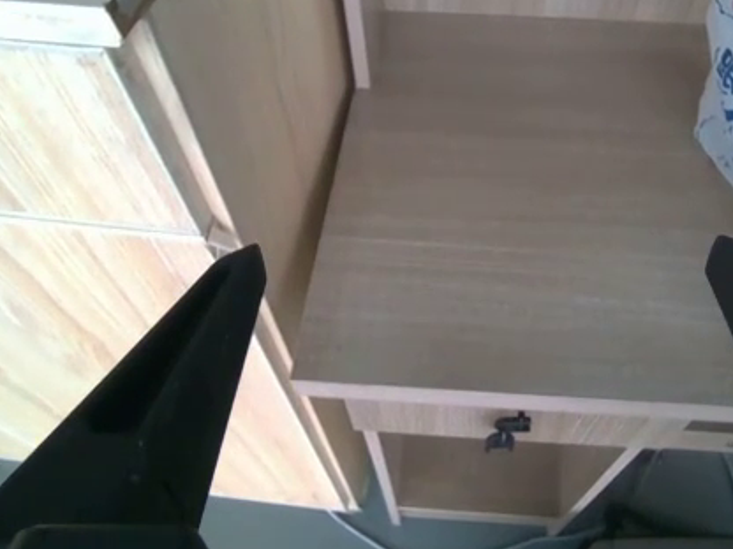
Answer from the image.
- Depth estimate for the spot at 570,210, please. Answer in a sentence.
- I'd say 0.481 m.
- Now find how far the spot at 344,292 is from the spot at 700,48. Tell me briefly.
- ~0.475 m
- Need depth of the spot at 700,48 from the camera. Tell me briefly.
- Somewhere near 0.597 m.
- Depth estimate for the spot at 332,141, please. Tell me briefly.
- 0.561 m, roughly.
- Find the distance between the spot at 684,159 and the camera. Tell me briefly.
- Somewhere near 0.508 m.
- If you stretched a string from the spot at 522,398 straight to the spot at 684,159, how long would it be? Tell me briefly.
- Just about 0.287 m.
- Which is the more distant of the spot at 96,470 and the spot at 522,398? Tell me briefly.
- the spot at 522,398
